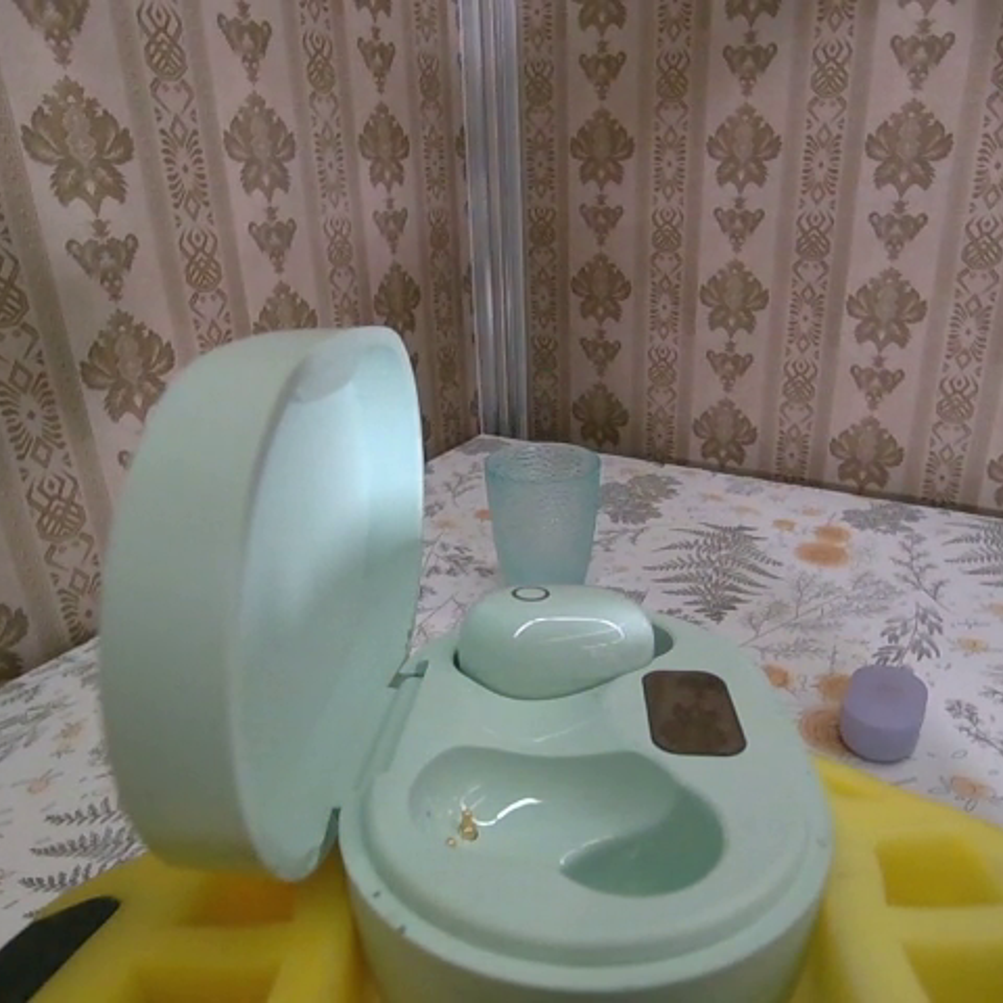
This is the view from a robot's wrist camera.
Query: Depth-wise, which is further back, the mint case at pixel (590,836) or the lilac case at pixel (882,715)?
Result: The lilac case
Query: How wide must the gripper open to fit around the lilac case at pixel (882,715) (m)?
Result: Around 0.040 m
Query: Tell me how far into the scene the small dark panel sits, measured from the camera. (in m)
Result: Around 0.074 m
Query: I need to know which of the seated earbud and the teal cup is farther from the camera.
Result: The teal cup
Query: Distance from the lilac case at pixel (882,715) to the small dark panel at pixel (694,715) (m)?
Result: Around 0.376 m
